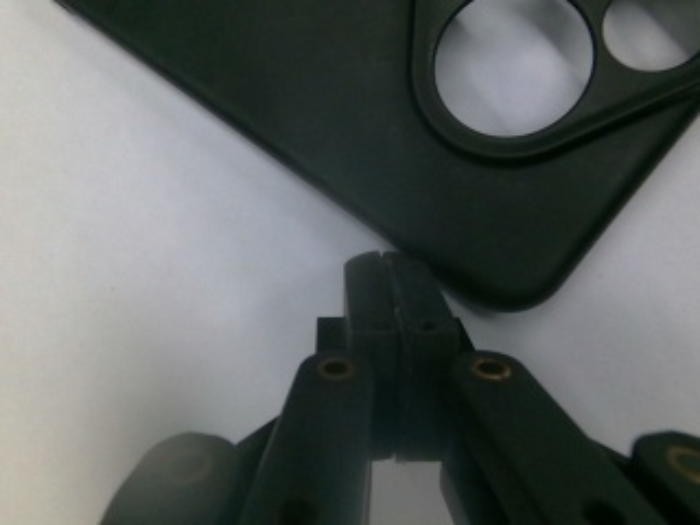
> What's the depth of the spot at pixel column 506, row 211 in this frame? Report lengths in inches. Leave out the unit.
3.3
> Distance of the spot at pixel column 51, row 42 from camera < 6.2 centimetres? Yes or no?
no
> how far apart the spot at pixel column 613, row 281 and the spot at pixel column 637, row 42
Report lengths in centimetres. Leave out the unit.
4.5
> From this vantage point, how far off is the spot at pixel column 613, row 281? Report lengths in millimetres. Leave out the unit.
98
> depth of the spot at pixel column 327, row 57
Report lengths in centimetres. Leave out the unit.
9.1
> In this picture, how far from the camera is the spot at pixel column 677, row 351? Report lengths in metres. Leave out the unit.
0.096
